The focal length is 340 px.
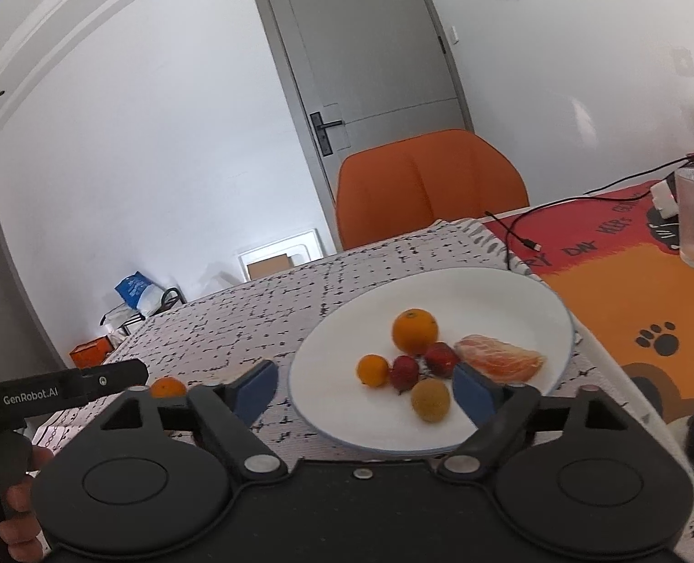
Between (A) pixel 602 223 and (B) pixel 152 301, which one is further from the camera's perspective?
(B) pixel 152 301

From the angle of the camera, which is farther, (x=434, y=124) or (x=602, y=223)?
(x=434, y=124)

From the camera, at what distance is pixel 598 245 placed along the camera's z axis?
33.4 cm

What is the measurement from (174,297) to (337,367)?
1909 mm

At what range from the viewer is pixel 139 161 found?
5.329 feet

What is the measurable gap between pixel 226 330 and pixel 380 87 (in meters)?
1.519

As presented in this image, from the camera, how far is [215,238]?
1.803 m

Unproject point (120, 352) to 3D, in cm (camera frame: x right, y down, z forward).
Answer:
(-40.7, 12.6, 50.0)

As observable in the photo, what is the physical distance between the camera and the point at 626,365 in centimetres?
17.5

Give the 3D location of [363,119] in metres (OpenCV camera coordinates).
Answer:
(0.075, -0.811, 1.560)

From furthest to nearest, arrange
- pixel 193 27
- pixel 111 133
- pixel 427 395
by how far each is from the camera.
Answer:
pixel 111 133 → pixel 193 27 → pixel 427 395

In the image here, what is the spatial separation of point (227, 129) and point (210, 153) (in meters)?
0.157

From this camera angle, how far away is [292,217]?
1.755 metres

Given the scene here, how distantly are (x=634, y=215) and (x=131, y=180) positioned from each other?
7.233 ft

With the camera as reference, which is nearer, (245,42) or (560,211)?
(560,211)

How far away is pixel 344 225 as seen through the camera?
735 millimetres

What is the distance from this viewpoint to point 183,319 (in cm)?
54.3

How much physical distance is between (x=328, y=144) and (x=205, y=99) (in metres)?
0.728

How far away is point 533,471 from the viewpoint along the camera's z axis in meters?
0.048

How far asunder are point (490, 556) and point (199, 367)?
38.0 cm

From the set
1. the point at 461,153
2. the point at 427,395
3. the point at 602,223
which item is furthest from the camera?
the point at 461,153

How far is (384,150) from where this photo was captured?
0.811m

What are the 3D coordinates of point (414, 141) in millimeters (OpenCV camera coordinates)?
(171, -364, 817)
